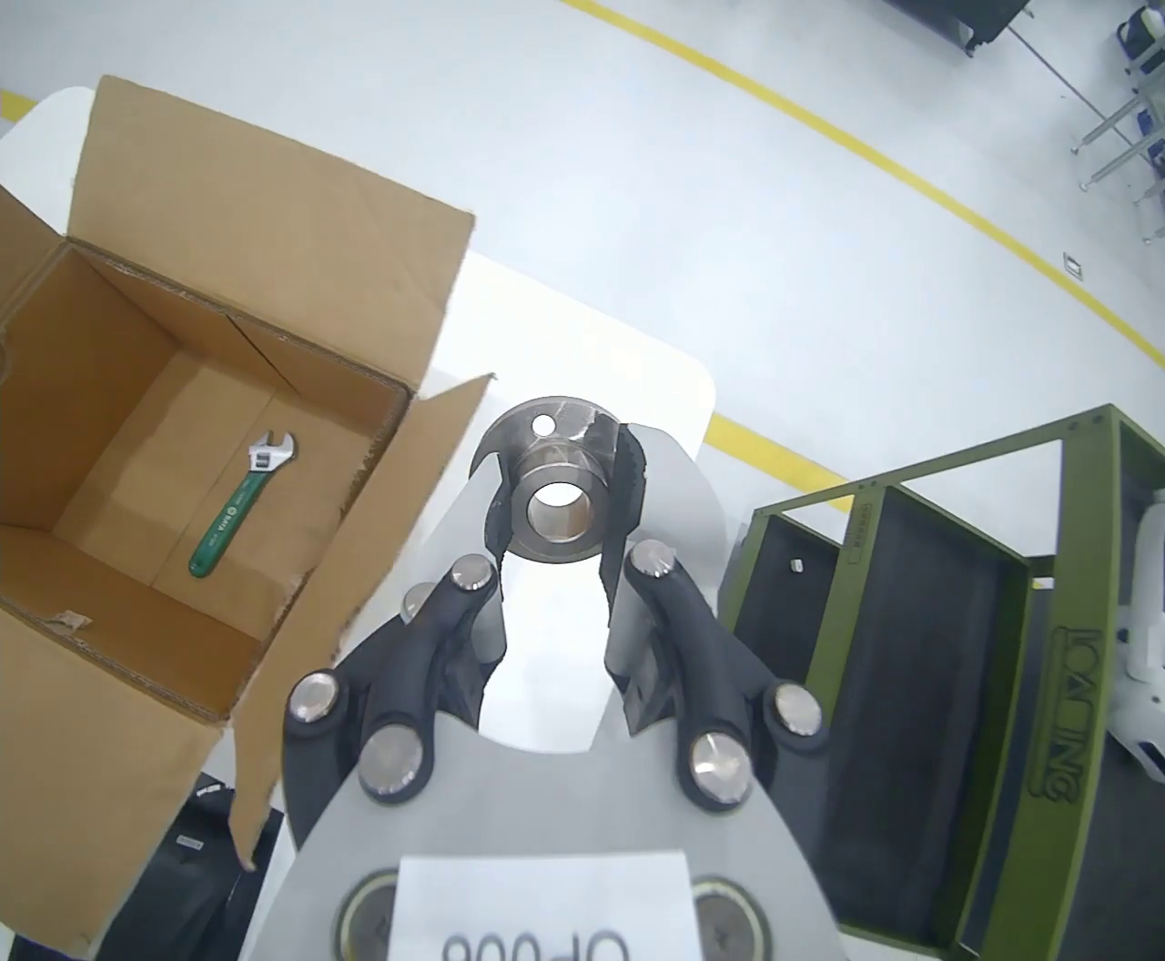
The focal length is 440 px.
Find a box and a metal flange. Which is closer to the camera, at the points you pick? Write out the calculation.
Box: pixel (274, 228), depth ~ 28.8 cm
Metal flange: pixel (539, 429), depth ~ 12.8 cm
Comparison: 12.8 < 28.8
Closer: metal flange
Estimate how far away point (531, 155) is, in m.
1.46
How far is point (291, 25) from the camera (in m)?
1.43
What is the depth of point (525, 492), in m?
0.12
